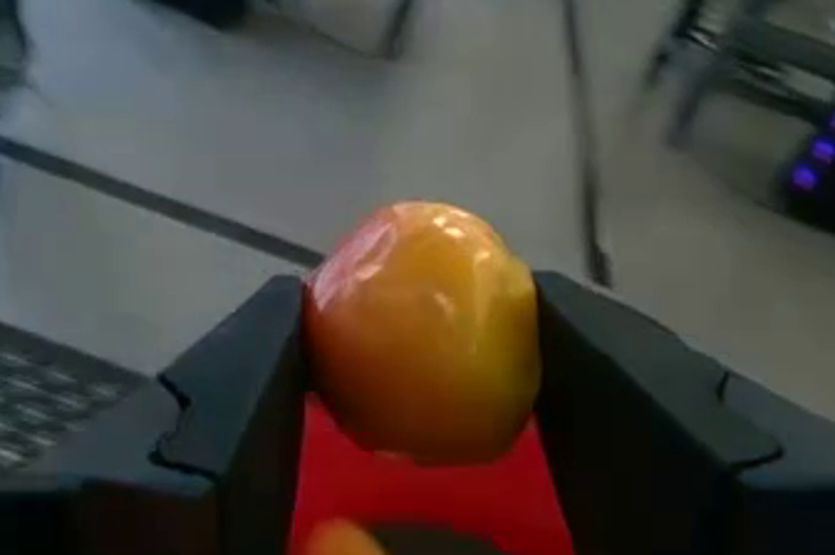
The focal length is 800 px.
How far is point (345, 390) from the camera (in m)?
0.09
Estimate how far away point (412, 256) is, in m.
0.09
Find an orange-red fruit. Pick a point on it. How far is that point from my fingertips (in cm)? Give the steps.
Where the fingertips would meet: pixel (429, 301), depth ≈ 10.9 cm
Orange-red fruit: pixel (419, 315), depth ≈ 8.8 cm
Forward = object depth − fingertip depth = 8.8 − 10.9 = -2.1 cm
Right of the fingertips ≈ -0.3 cm
Down from the fingertips ≈ -0.2 cm
Straight-line distance = √(forward² + right² + down²) = √((-2.1)² + (-0.3)² + (-0.2)²) = 2.1 cm
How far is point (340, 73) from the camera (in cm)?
284.8
